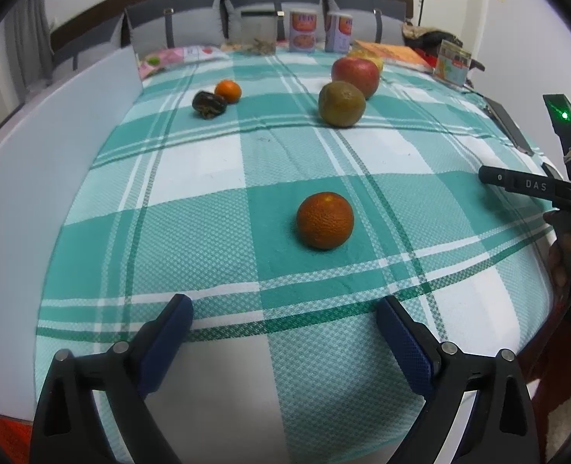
### Out of the point at column 441, row 204 and the point at column 409, row 126, which is closer in?
The closer one is the point at column 441, row 204.

### Say the depth of the point at column 155, row 172.
Around 17.9 centimetres.

### The point at column 396, row 65 vs the orange near column 325, row 219, which is nearer the lens?
The orange near column 325, row 219 is nearer.

### Find a checked cloth. Give the pixel, then the depth in centimeters.
column 194, row 177, 17.3 centimetres

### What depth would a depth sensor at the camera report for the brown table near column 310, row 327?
I don't see any brown table in this image.

